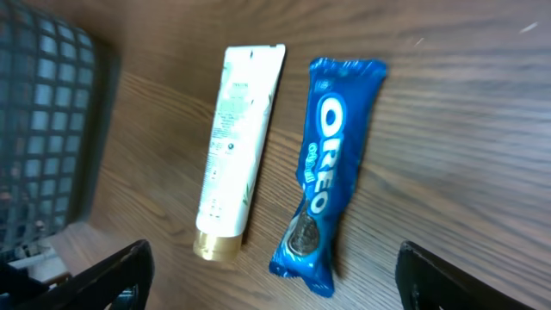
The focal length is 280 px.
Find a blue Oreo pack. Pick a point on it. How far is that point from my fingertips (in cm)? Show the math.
Where the fingertips would meet: at (272, 256), depth ~ 9.5 cm
Blue Oreo pack: at (345, 81), depth ~ 20.9 cm
Forward = object depth - fingertip depth = 20.9 - 9.5 = 11.4 cm
Right of the fingertips ~ 5.5 cm
Down from the fingertips ~ -8.9 cm
Straight-line distance = sqrt(forward**2 + right**2 + down**2) = sqrt(11.4**2 + 5.5**2 + (-8.9)**2) = 15.5 cm
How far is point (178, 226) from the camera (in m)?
0.363
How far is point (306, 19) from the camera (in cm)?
25.7
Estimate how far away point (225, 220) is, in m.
0.263
